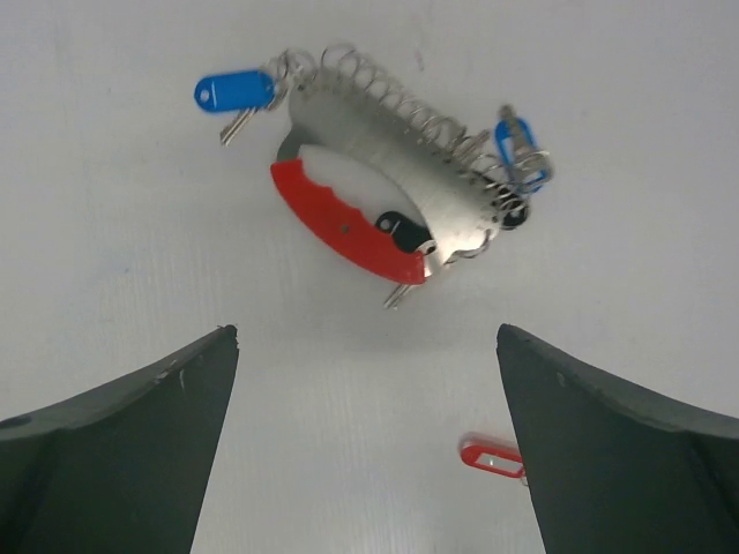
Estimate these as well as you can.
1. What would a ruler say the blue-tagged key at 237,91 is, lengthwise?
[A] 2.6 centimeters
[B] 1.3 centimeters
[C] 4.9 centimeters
[C]
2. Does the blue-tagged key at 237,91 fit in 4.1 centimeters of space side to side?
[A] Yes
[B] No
[A]
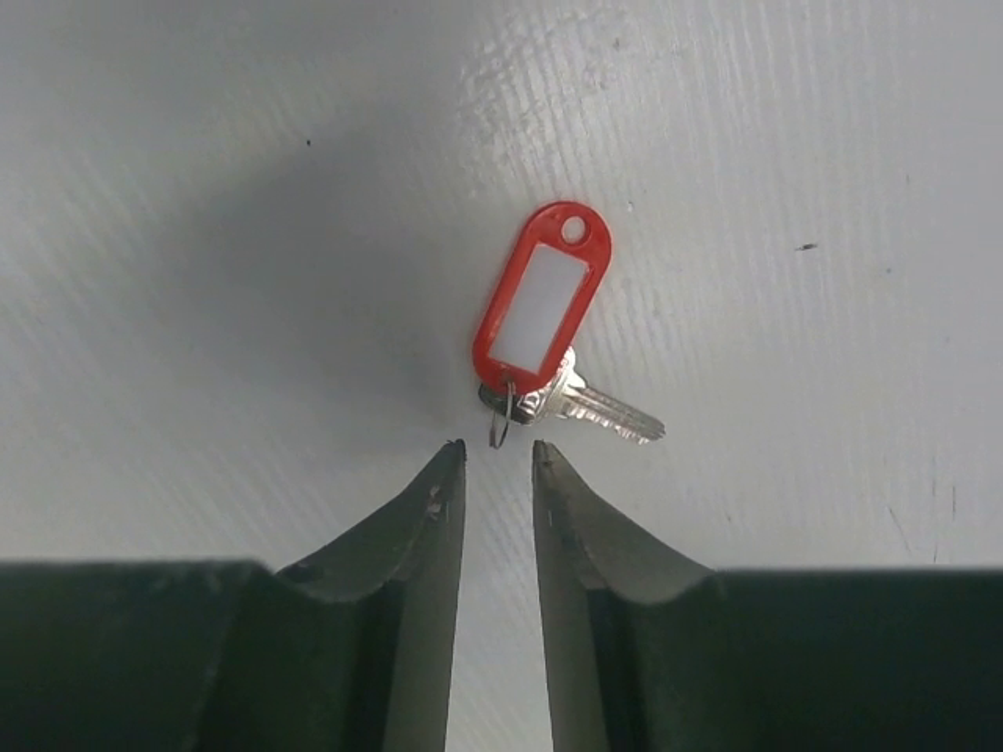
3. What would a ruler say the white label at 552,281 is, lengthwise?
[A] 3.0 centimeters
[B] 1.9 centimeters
[A]
